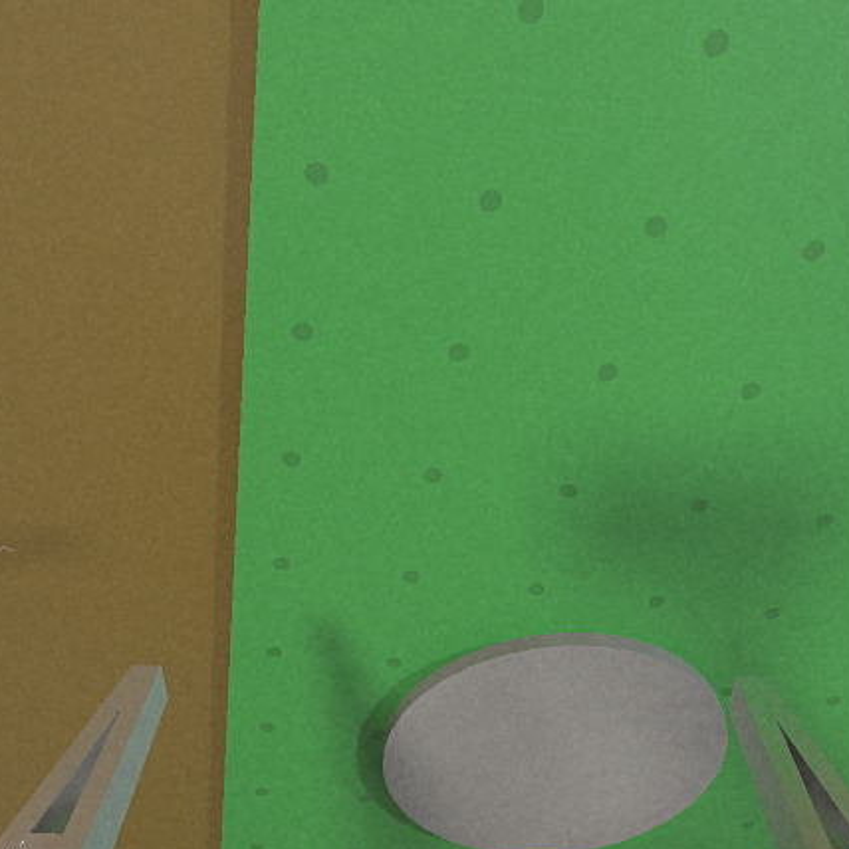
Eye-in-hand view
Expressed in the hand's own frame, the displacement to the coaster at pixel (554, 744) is 0.027 metres to the right, 0.081 metres down and 0.062 metres forward.
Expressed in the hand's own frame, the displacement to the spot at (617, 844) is 0.050 metres to the right, 0.134 metres down and 0.073 metres forward.
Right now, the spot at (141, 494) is 0.084 metres from the gripper tips.
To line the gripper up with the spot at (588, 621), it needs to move 0.032 metres to the right.
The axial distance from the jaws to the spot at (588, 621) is 0.063 metres.
